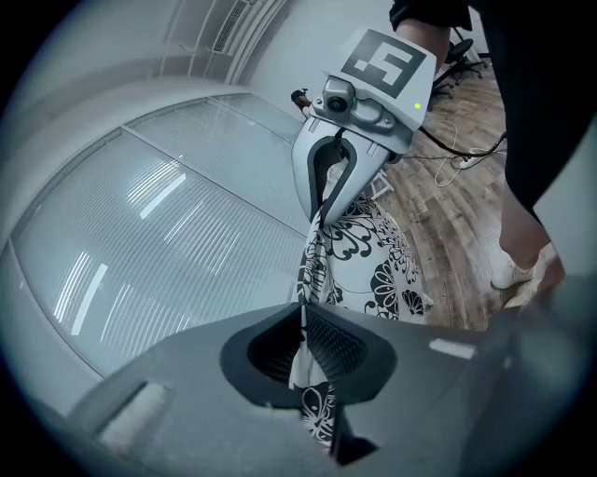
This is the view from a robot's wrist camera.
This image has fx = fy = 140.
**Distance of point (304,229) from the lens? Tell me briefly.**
Roughly 934 millimetres from the viewpoint.

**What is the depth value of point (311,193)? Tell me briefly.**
It's roughly 155 millimetres from the lens.

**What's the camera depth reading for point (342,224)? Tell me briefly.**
It's 161 millimetres away.

